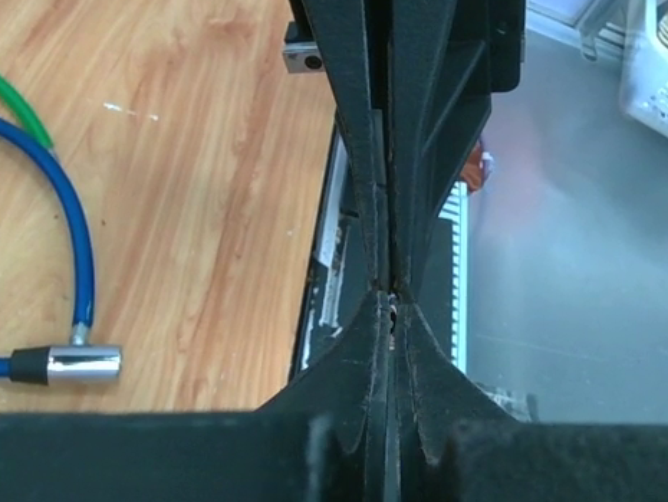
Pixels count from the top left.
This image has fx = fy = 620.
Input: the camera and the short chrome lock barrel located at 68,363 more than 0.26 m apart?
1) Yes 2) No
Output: 1
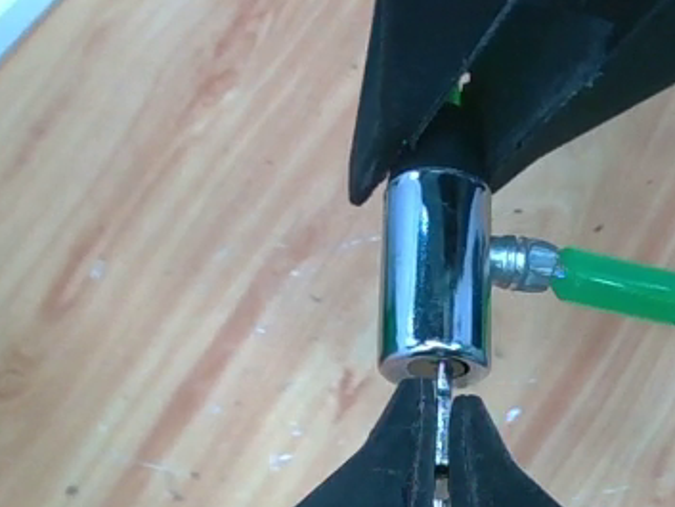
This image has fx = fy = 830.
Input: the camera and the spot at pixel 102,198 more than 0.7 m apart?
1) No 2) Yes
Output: 1
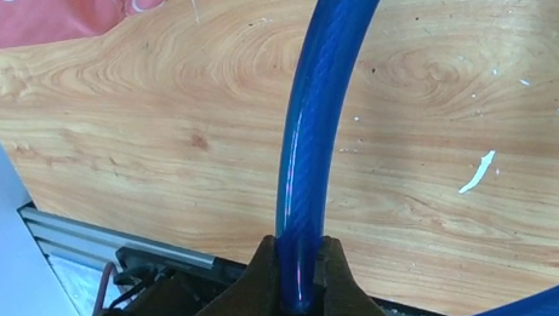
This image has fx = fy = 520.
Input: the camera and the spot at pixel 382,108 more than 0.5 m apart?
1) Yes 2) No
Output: 2
